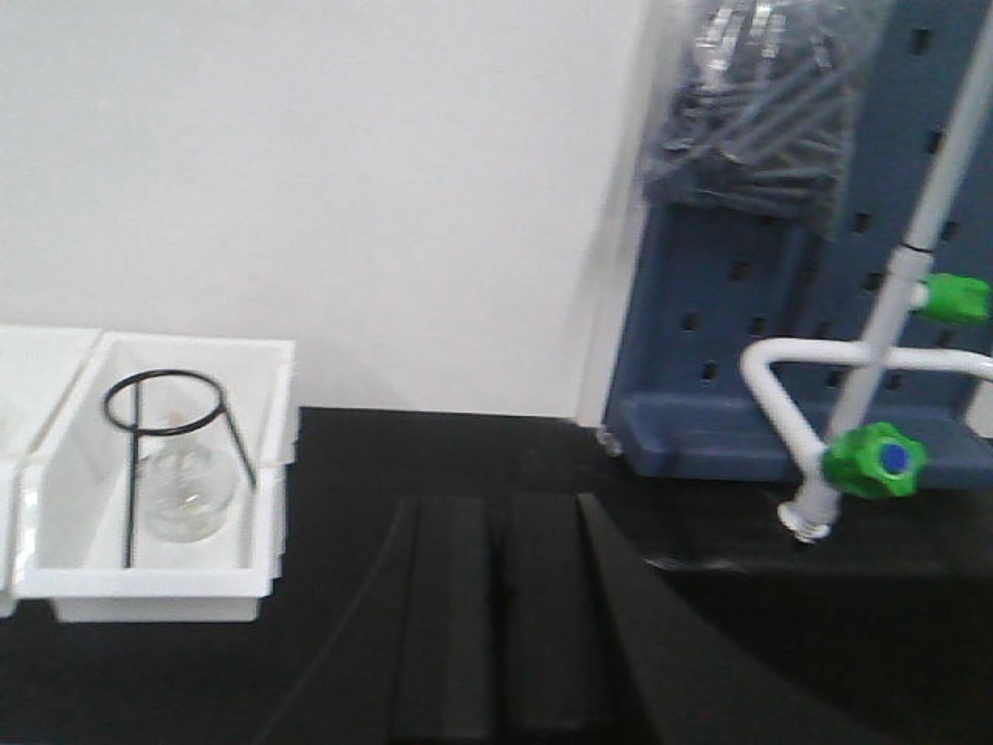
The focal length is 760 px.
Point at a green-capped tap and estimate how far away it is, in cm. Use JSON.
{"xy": [874, 461], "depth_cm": 42.7}
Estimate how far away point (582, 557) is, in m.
0.101
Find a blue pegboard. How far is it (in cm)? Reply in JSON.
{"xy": [725, 280], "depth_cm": 72.5}
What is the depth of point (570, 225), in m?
0.712
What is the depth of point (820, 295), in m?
0.746
